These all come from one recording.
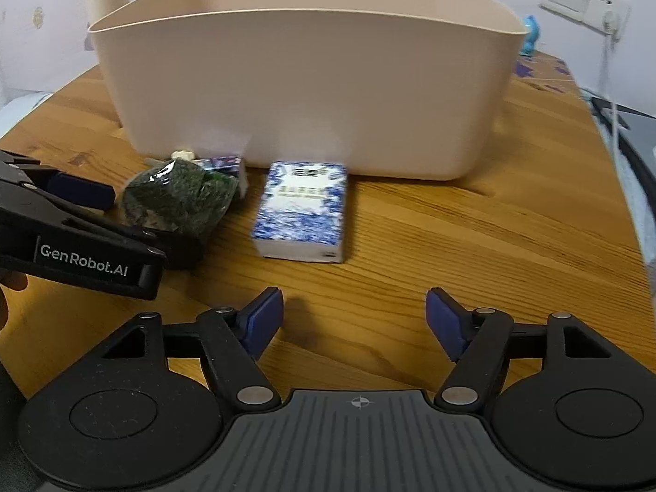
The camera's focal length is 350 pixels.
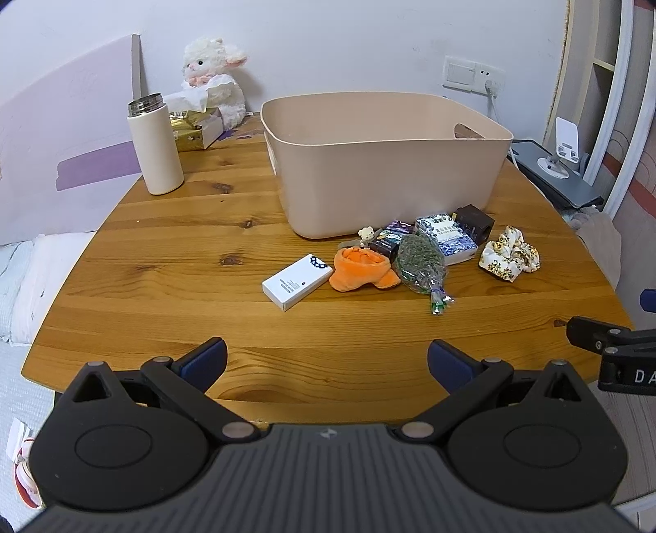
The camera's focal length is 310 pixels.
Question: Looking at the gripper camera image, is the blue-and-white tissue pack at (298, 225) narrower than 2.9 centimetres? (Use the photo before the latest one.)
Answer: Nope.

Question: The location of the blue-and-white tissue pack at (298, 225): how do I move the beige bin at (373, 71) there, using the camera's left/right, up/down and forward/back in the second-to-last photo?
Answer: Left: 3.9 centimetres, then down: 7.9 centimetres, then forward: 1.2 centimetres.

